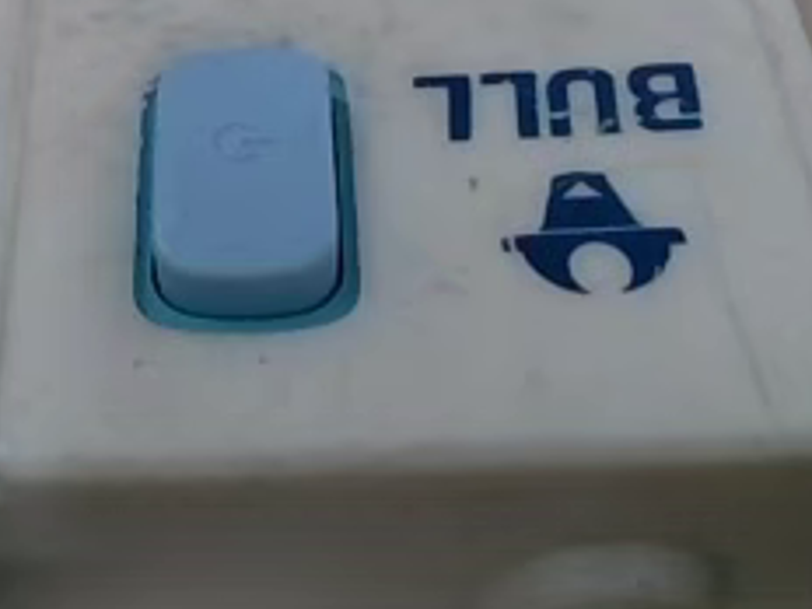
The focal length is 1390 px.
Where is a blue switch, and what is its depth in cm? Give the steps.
Position in the image: (239, 190)
Endpoints: (141, 185), (348, 185)
Size in the image = 348 - 141 = 207 px
True size: about 1.1 cm
Distance = focal length * true size / size in the image = 1390 * 1.1 / 207 = 7.4 cm
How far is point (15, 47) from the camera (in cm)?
8.8
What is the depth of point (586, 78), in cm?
8.4
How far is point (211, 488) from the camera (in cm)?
6.9
